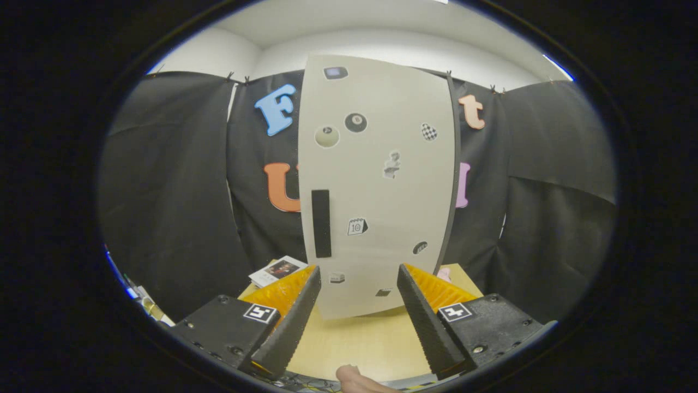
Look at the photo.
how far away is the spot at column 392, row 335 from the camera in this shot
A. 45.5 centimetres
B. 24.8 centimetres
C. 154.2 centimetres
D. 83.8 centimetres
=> A.
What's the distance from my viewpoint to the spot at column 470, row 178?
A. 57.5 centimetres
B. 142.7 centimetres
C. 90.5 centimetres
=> C.
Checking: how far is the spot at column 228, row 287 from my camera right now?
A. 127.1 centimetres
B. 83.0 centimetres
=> B.
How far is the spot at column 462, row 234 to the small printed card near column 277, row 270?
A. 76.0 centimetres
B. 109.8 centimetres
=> B.
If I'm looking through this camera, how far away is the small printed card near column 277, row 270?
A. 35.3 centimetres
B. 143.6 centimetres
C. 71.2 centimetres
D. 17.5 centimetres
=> C.
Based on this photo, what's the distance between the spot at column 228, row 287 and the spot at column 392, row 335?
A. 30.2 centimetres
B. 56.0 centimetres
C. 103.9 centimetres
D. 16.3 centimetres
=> C.
